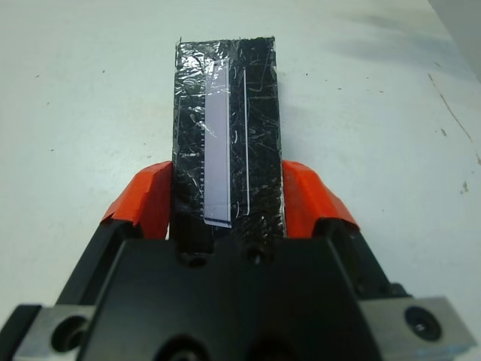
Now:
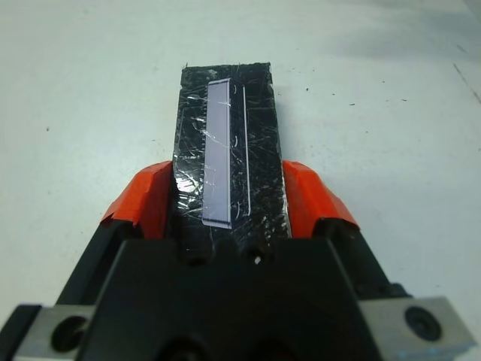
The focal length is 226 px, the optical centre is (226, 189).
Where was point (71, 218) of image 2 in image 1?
[118, 126]
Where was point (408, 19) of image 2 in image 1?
[395, 42]
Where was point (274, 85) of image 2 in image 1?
[277, 68]
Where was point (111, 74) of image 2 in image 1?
[162, 45]
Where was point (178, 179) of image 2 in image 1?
moved
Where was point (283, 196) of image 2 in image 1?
moved
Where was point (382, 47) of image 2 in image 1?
[367, 57]
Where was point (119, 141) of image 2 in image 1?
[160, 86]
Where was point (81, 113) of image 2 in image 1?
[136, 65]
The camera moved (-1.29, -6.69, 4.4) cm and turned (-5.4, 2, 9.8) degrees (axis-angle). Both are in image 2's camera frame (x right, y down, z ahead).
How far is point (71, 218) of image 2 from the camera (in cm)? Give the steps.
Same point in image 1: (118, 126)
Lens distortion: small
Corrected for the turn = (118, 126) rotated by (5.4, -2, -9.8) degrees = (93, 122)
Shift in y = 122 - 218 = -96 px
Pixels from centre = 122 - 189 = -67 px
Depth = (focal length * move down - pixels from centre * move ahead) / shift = (226 * (-6.69) - (-67) * 4.4) / (-96) = (-1511.94 - (-294.8)) / (-96) = -1217.14 / (-96) = 12.7 cm
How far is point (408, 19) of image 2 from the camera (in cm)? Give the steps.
Same point in image 1: (395, 42)
Lens distortion: too large to triangulate
Depth by eye ~ 19.6 cm
